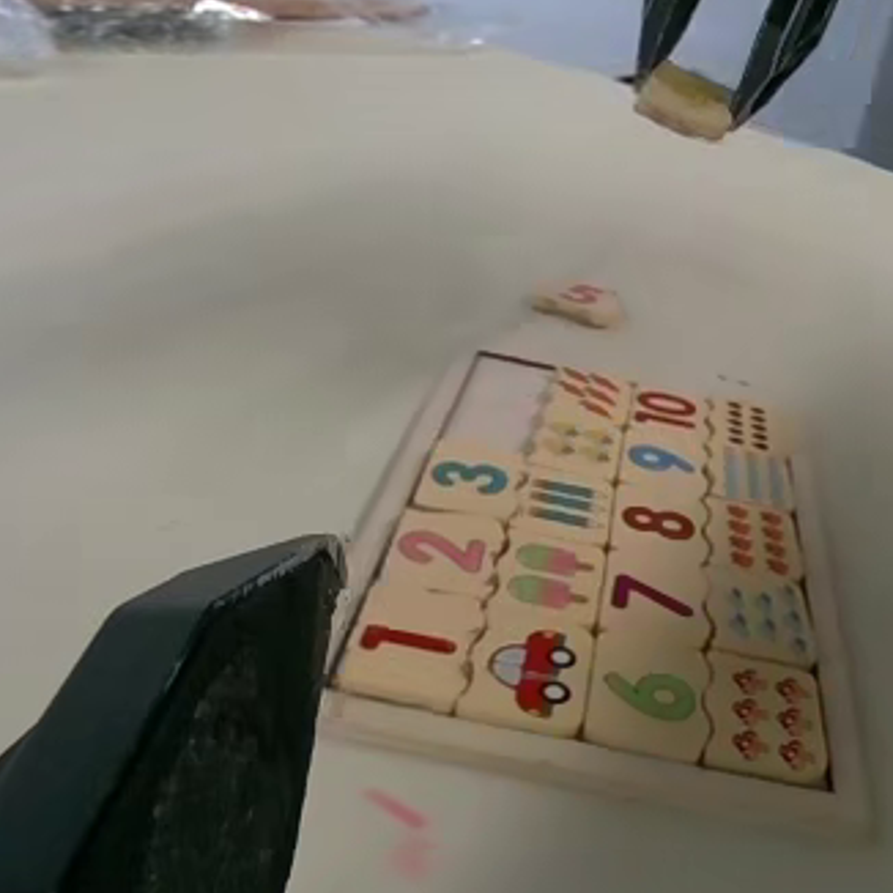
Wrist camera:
<question>If someone blew on the puzzle board at 587,606 from the side facing away from the middle of the photo, which way would it drift in the image, right or left? Format: JSON</question>
<answer>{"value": "left"}</answer>
<question>Should a rope on the puzzle board at 587,606 be pulled rightwards to centre it in the frame? Format: JSON</question>
<answer>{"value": "no"}</answer>
